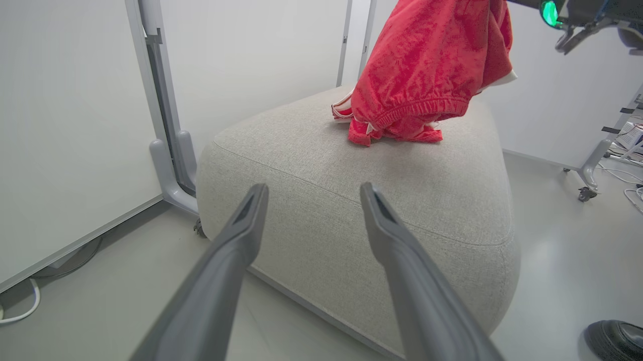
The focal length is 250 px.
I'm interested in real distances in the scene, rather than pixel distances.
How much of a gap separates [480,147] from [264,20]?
2.518 feet

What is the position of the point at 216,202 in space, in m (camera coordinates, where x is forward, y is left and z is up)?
(0.450, 0.193, -0.054)

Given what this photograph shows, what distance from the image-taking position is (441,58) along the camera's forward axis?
0.957ft

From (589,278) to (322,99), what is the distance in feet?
2.950

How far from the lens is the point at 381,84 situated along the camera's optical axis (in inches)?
13.17

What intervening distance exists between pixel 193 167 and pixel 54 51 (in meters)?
0.414

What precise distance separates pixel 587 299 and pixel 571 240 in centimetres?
25.1

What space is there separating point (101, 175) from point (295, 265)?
0.502 meters

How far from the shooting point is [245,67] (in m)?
0.818

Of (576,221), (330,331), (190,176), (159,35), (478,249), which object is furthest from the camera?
(576,221)

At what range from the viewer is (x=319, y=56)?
1201 millimetres

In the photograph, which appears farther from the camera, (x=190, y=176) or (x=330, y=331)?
(x=190, y=176)

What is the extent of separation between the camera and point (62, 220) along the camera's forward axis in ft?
1.615

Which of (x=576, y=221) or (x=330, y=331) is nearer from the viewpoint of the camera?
(x=330, y=331)

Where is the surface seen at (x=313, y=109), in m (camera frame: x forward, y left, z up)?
(0.562, 0.019, 0.146)

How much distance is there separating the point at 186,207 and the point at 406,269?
74.7 cm

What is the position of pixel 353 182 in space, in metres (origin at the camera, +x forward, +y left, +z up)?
(0.347, -0.044, -0.013)

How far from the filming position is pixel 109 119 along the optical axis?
0.519 meters

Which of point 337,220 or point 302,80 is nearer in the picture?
point 337,220

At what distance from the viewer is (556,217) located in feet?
2.853

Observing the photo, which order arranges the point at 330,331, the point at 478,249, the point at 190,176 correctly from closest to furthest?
the point at 478,249
the point at 330,331
the point at 190,176

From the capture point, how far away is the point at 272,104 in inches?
39.74

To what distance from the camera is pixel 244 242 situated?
0.080 m
